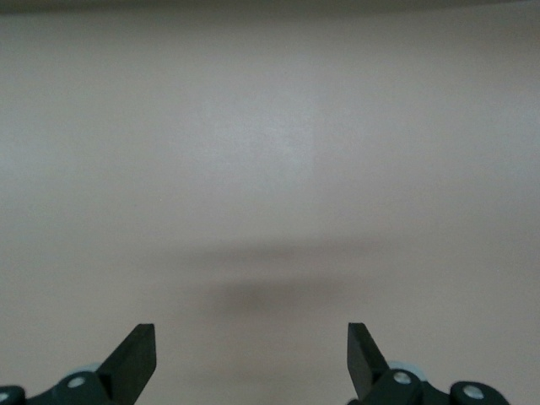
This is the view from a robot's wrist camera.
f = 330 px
Tell me how far into the scene the surface at (165,367) sits, measured from the camera. Answer in m.
0.60

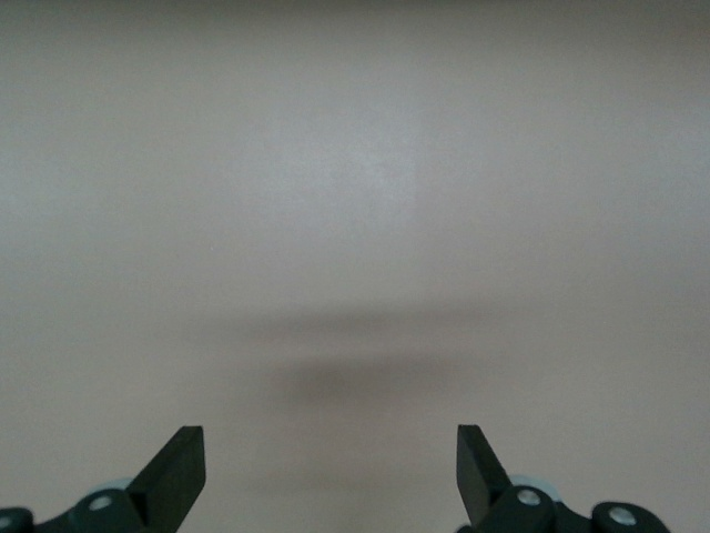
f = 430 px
Tell me how far into the scene the surface at (270,152) sits, measured from the camera. Answer in m.
0.55

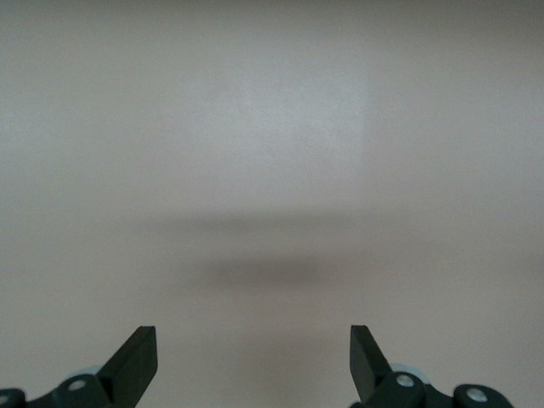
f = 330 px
Tell me how far into the scene the surface at (520,385) sits, measured from the camera. Answer in m.
0.58

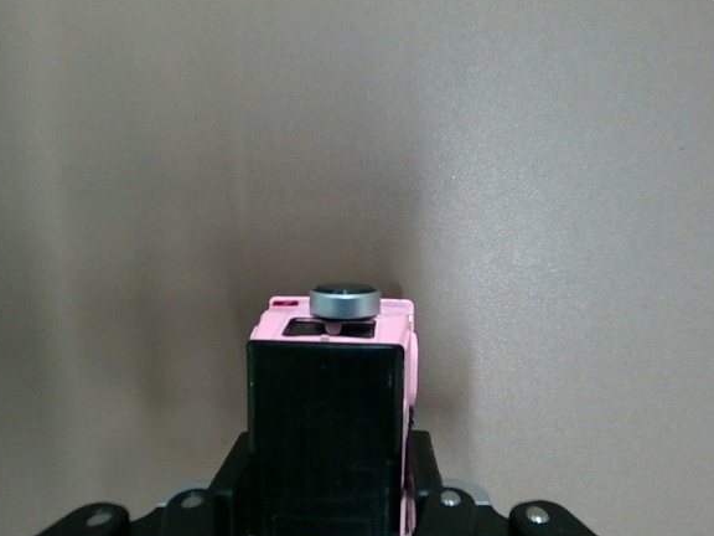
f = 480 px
Tell me how far into the scene the surface at (676,444) sits, measured from the camera. Answer in m.
0.17

